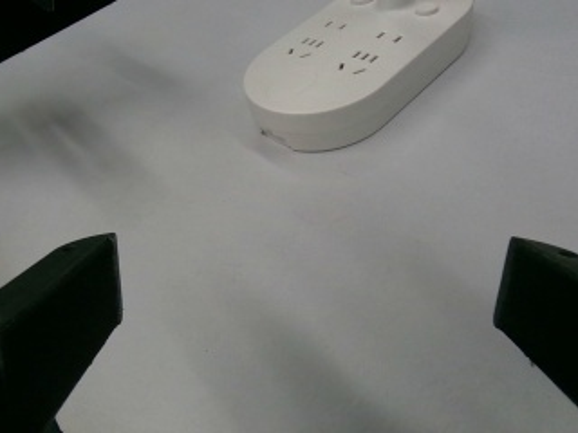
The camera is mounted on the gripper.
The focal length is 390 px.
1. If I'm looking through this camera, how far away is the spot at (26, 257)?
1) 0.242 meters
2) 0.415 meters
1) 0.242 meters
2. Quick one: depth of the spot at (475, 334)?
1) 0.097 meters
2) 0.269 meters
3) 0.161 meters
3) 0.161 meters
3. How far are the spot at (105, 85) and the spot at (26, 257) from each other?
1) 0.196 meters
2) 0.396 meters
1) 0.196 meters
